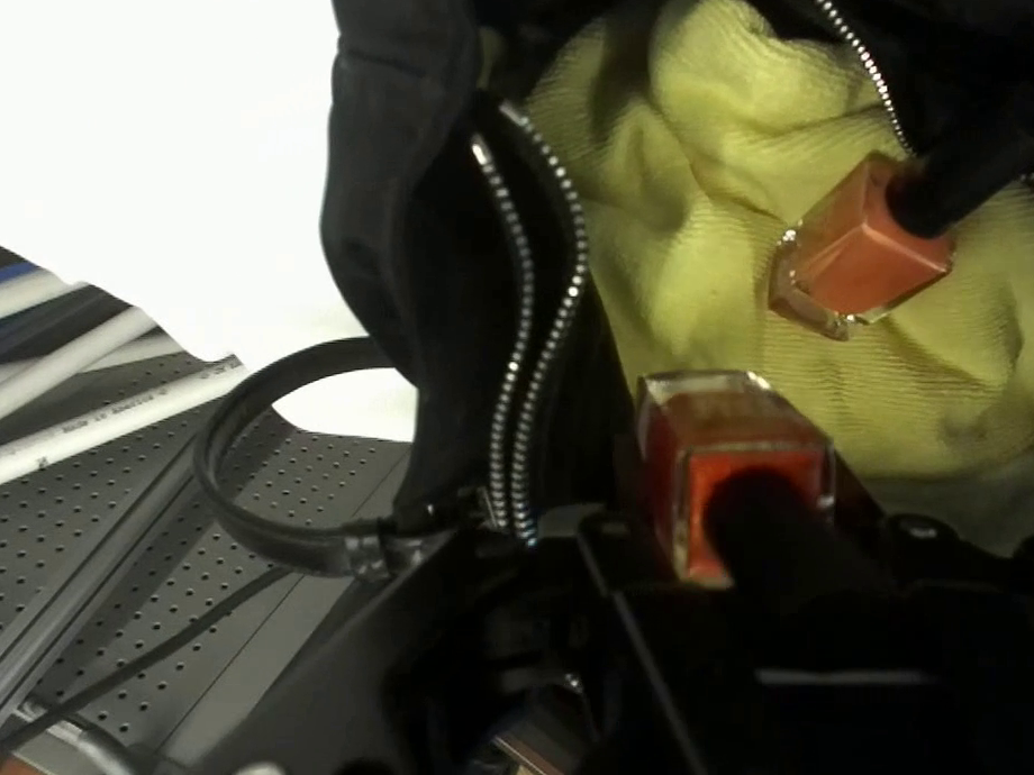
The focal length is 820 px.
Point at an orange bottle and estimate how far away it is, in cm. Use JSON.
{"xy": [867, 252], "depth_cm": 19.9}
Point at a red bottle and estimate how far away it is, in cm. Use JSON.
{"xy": [744, 472], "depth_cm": 14.3}
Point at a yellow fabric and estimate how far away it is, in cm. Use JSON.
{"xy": [716, 212], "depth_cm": 23.0}
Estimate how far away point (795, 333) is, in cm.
23.9
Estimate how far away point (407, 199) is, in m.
0.12
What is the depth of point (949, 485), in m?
0.15
